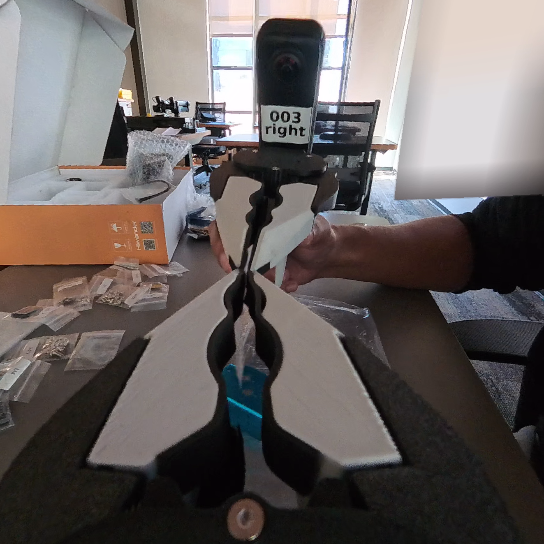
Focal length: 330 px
Work out how far point (335,305) is from the camera's viewpoint. 39.8 cm
I need to know: is the open orange-and-white box at (56,230) nearer the camera than the dark table at (407,320) is? Reply YES or NO. NO
Depth comparison between point (28,223) and point (116,190): which is farther? point (116,190)
